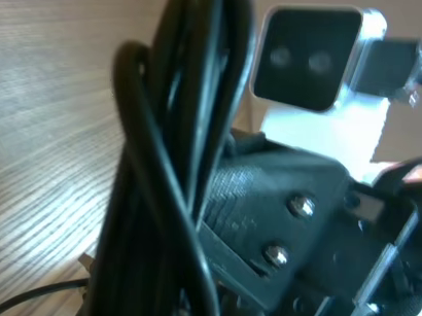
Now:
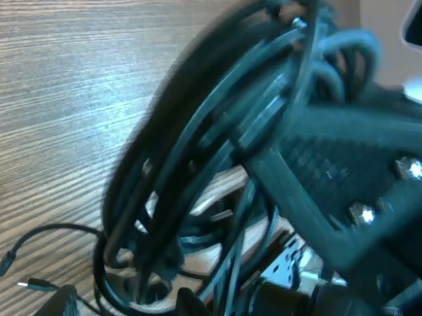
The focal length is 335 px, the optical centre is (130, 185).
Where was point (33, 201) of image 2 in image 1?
out of view
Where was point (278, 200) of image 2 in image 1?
moved
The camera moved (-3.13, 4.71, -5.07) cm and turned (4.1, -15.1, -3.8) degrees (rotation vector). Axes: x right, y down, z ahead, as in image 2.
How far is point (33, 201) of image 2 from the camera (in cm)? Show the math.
In image 1: out of view, so can't triangulate
Depth by eye ≈ 26.1 cm
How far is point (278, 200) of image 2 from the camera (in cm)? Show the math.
In image 1: it moved, so can't triangulate
Depth by eye ≈ 11.5 cm
